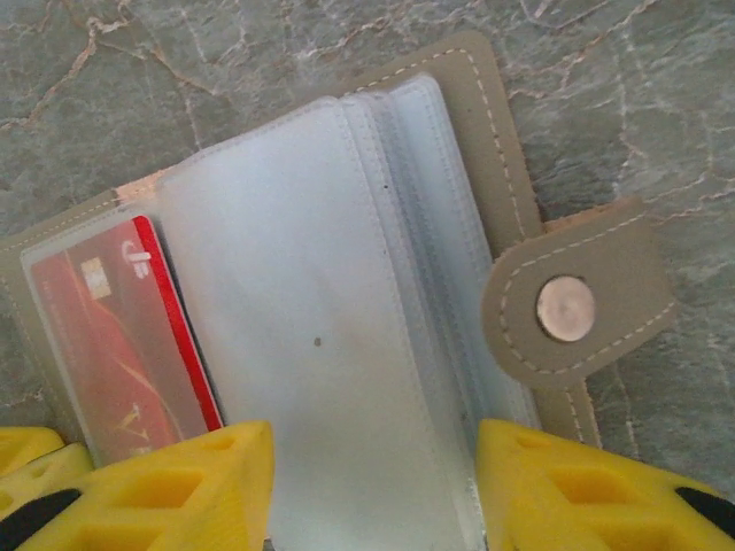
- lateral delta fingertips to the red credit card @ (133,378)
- 68 mm left
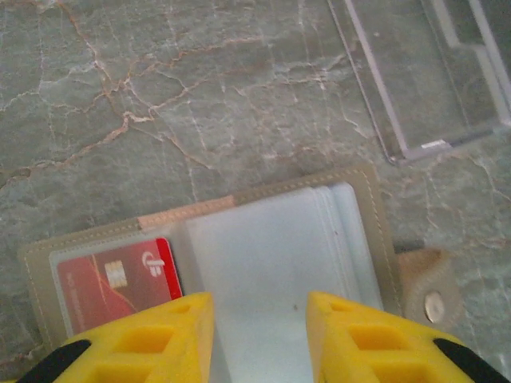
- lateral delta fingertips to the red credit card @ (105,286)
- 66 mm left
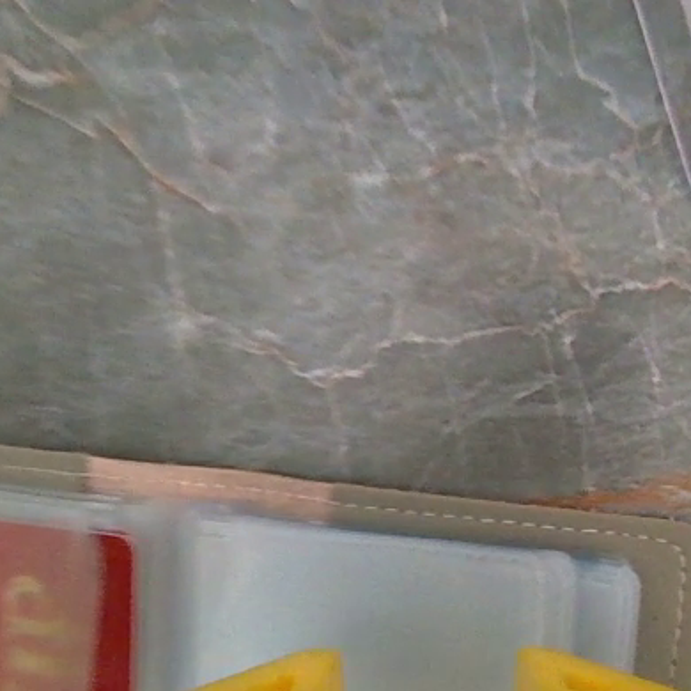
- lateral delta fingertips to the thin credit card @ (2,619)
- 77 mm left
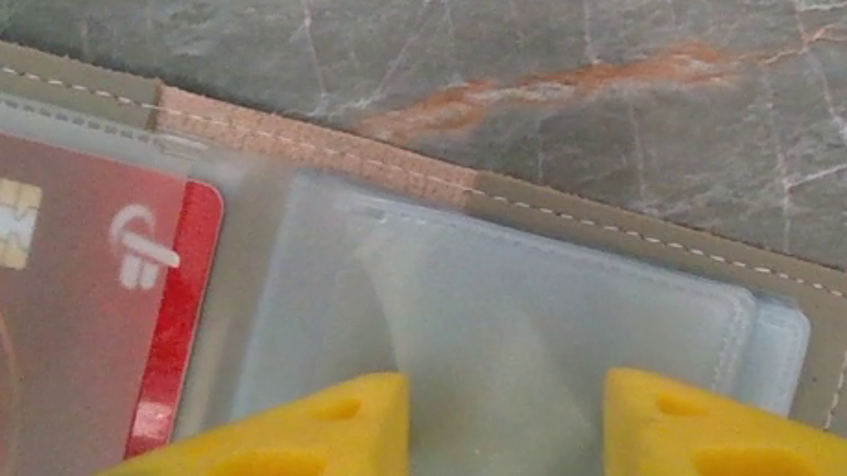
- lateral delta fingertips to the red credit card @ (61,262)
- 58 mm left
